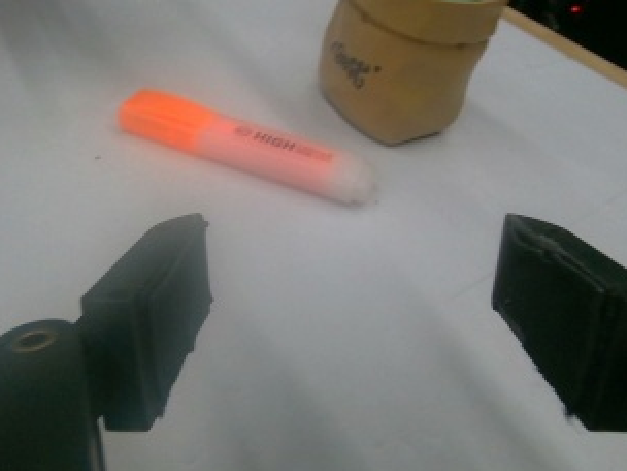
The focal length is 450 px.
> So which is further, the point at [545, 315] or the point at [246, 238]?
the point at [246, 238]
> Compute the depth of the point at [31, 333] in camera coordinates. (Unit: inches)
2.6 in
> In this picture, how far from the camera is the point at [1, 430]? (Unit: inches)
2.0 in
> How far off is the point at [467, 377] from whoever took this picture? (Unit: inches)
6.0 in
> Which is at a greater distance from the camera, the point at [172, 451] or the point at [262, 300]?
the point at [262, 300]
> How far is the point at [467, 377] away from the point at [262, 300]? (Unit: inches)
3.0 in
